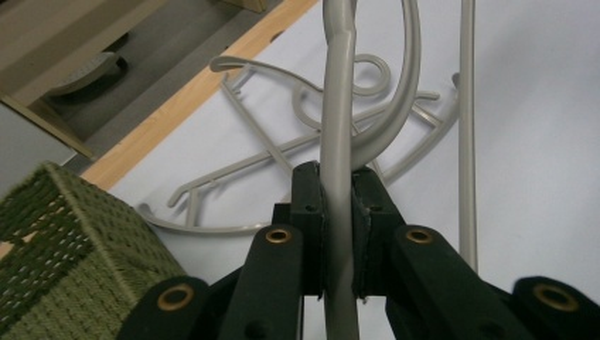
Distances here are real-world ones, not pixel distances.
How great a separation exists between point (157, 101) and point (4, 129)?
55.5 centimetres

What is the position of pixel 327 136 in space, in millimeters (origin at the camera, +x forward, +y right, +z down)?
(96, 8, -10)

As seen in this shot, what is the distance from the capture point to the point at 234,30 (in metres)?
1.595

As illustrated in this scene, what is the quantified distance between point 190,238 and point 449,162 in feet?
0.971

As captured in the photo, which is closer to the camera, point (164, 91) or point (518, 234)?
point (518, 234)

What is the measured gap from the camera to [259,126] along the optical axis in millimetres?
405

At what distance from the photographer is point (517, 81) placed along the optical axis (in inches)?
13.73

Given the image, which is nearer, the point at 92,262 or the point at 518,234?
the point at 518,234

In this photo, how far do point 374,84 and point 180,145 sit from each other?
276 mm

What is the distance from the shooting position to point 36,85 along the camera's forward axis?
112.2 cm

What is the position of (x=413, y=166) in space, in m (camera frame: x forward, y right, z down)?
(0.328, 0.121, -0.004)

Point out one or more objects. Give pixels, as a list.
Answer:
- grey plastic coat hanger (338,128)

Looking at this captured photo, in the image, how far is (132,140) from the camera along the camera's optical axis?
0.480 m

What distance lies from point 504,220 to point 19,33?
1442 millimetres

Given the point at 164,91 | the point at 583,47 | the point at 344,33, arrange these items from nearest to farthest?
the point at 344,33, the point at 583,47, the point at 164,91

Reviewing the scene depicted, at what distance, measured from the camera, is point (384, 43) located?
0.433m

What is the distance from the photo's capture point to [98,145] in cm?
139.6

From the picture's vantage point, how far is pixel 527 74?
0.350 meters
